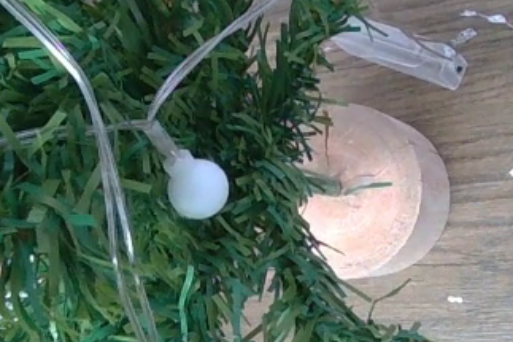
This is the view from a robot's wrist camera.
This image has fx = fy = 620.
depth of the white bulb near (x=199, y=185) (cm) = 16
